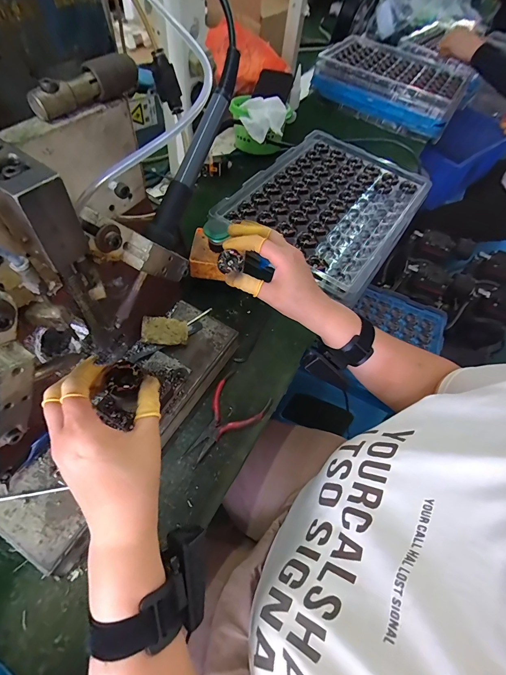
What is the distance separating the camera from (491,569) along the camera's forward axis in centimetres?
18.5

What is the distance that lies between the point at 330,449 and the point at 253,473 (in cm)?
14.2

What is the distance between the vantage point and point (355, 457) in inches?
12.33

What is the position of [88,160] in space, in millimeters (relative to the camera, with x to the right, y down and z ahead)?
(-88, -95, 174)

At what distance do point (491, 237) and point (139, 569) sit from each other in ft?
4.83

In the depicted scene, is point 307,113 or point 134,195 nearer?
point 134,195

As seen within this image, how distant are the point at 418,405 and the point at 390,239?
32.4 cm

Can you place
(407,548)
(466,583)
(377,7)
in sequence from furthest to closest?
(377,7), (407,548), (466,583)

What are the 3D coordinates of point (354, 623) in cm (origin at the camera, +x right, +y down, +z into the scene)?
(6.4, 18.2, 20.6)

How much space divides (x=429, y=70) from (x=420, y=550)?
1188 millimetres

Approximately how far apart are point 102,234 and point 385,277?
103.2cm

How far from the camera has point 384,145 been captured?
0.79 meters

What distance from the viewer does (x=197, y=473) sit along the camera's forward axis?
1.223 feet

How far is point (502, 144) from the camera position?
3.845ft

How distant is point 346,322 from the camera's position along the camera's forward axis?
0.40 meters

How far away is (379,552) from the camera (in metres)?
0.23

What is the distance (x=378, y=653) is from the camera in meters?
0.18

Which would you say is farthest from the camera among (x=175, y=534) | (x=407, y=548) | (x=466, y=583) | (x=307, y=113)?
(x=307, y=113)

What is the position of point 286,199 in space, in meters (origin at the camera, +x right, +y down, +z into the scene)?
(0.058, -0.244, 0.575)

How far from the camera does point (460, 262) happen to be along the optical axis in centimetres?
97.4

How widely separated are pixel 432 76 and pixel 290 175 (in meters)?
0.65

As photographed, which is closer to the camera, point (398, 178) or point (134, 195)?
point (134, 195)

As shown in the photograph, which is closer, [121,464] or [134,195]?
[134,195]
